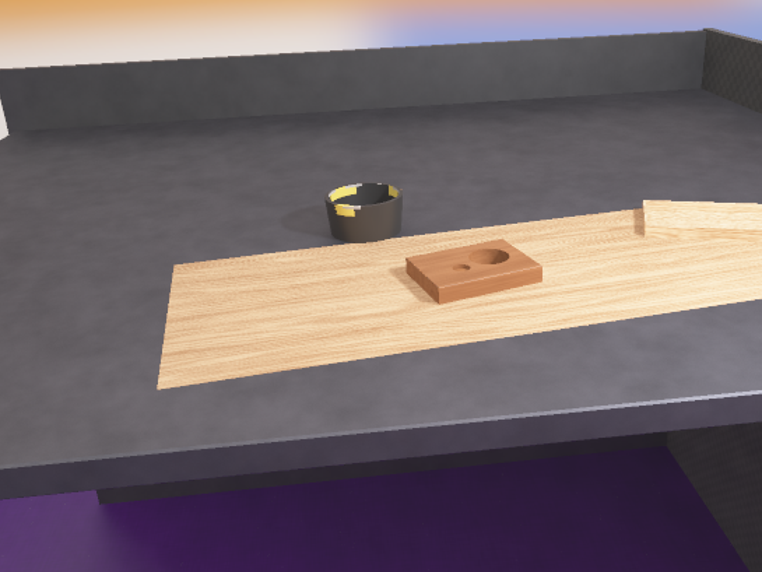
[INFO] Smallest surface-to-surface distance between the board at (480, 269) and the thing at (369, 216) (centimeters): 10 centimetres
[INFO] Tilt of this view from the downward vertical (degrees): 65°
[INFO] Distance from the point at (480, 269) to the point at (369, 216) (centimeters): 18 centimetres
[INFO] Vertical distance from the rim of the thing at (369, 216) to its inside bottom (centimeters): 4 centimetres
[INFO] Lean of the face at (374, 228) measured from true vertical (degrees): 6°
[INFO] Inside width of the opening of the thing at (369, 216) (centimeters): 9 centimetres
